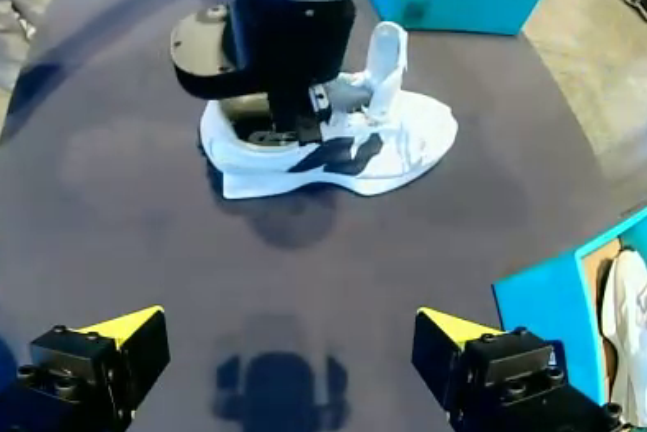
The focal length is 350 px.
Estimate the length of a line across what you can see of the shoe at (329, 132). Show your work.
Actual span ≈ 23.6 cm
Edges: (221, 183), (415, 93)
Span in the image = sqrt((415 - 221)^2 + (183 - 93)^2) = 214 px
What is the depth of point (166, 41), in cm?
47.3
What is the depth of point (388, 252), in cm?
36.1
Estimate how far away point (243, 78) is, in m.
0.206
